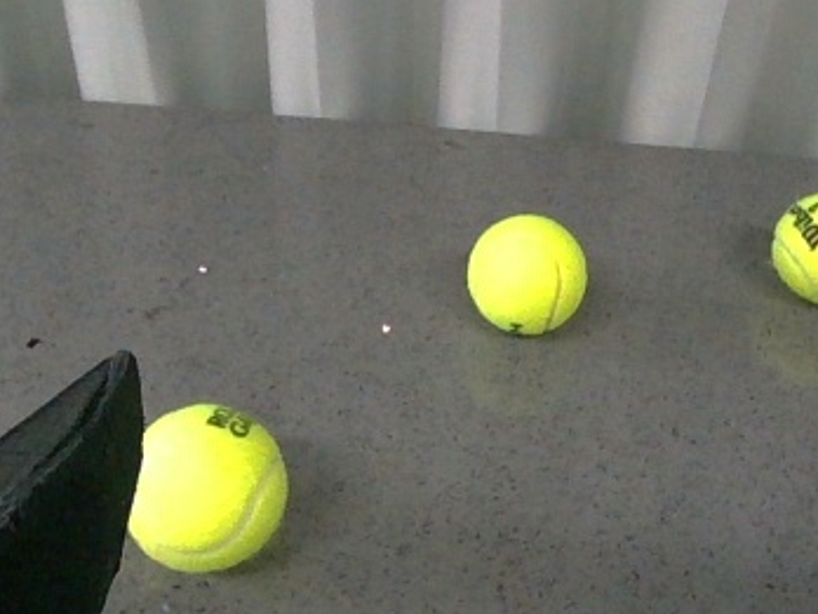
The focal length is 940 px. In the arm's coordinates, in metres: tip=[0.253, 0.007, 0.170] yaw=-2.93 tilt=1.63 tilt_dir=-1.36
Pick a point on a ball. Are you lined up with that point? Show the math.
Ball: pixel (210, 490)
Spot straight below the gripper: below the image
Gap right in the image: about -0.087 m
Gap up in the image: about 0.193 m
Image right, in the arm's axes = (cos(yaw), sin(yaw)) = (cos(-2.93), sin(-2.93)) = (-0.978, -0.210)
Image up, in the arm's axes = (-sin(yaw), cos(yaw)) = (0.210, -0.978)
Move = gap right * image right + gap up * image up = -0.087 * (-0.978, -0.210) + 0.193 * (0.210, -0.978) = (0.126, -0.170) m
Target = tip + move = (0.253, 0.007) + (0.126, -0.170) = (0.379, -0.163) m
Distance to move = sqrt(0.126^2 + (-0.170)^2) = 0.212 m
Lined up (within 0.02 m)? 0.212 >= 0.02, so no
